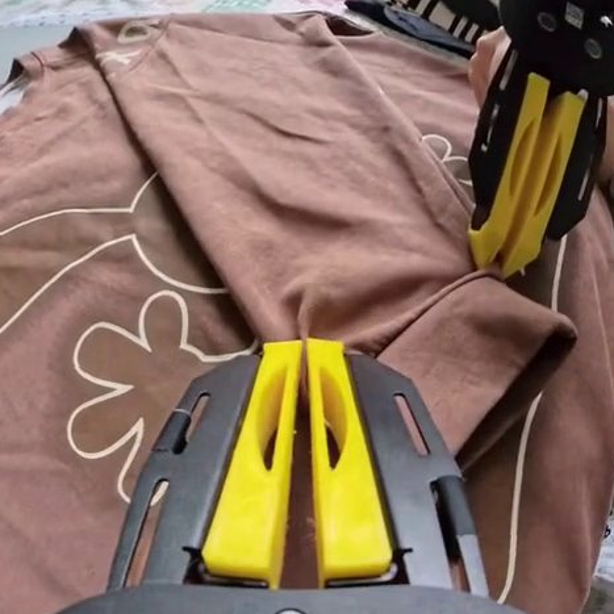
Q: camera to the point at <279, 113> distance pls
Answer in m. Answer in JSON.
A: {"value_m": 0.318}
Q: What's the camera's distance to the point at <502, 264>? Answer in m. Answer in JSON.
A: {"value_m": 0.237}
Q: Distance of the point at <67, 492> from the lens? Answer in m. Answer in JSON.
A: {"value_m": 0.169}
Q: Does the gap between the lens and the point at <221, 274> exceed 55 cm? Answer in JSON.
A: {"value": false}
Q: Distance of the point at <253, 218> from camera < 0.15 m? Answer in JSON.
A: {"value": false}
